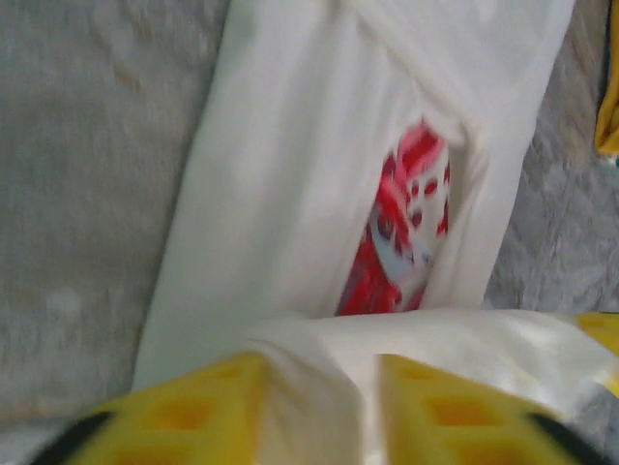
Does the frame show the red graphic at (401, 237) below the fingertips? No
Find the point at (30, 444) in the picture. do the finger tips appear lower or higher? Higher
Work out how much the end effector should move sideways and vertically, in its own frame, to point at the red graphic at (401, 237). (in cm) Right: 5.1 cm; down: 3.3 cm
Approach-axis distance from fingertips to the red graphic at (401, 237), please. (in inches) Around 5.7 in
